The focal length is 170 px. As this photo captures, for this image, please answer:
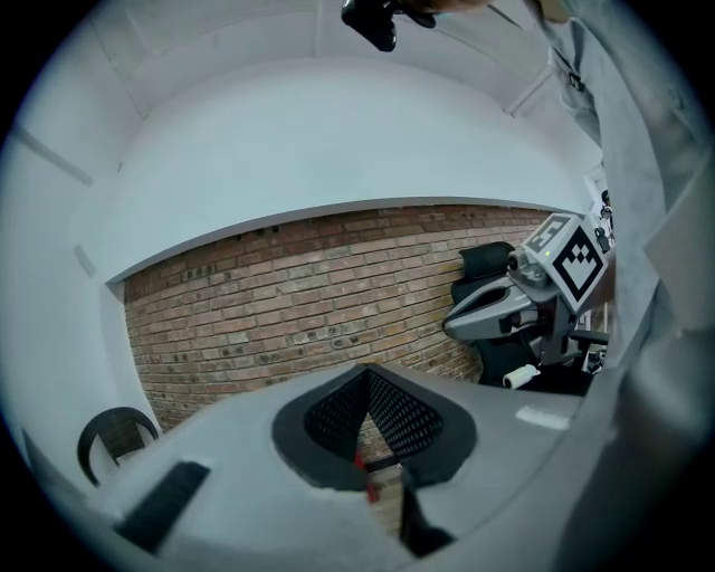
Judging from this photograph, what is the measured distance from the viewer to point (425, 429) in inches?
2.37

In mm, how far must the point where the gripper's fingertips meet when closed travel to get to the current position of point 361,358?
697

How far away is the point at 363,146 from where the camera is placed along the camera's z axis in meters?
0.66

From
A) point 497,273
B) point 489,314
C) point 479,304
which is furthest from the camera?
point 497,273

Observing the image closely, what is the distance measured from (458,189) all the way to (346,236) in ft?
2.09

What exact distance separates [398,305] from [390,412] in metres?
0.73

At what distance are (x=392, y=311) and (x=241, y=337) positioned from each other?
72.1 centimetres

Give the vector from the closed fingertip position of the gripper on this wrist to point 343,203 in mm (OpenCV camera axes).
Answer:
(-76, -384, 539)

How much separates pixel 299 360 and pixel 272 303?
11.31 inches

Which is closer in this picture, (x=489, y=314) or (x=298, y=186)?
(x=489, y=314)

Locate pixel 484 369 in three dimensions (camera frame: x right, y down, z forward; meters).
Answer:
(0.564, 0.387, 0.614)

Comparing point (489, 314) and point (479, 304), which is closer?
point (489, 314)

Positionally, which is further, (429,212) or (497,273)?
(429,212)

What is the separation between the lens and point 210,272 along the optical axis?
2.170ft

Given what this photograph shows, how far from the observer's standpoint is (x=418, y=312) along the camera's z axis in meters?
0.80

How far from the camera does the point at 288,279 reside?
723 mm

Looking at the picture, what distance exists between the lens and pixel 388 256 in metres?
0.80

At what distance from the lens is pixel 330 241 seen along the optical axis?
76.4 centimetres

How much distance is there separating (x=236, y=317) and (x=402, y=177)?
1.01 m

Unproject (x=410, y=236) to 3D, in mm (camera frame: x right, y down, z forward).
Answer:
(260, -248, 828)

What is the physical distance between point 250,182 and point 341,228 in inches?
18.04

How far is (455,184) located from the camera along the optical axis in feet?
2.41

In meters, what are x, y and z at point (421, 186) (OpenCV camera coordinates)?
(0.289, -0.462, 0.697)

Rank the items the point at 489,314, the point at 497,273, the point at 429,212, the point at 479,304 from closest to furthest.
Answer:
the point at 489,314
the point at 479,304
the point at 497,273
the point at 429,212

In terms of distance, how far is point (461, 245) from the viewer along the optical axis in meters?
0.88

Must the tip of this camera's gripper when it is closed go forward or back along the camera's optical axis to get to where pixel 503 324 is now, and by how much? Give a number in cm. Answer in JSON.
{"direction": "forward", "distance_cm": 3.2}

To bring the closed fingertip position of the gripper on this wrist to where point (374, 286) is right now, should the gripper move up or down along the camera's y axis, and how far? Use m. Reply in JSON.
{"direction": "up", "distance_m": 0.043}
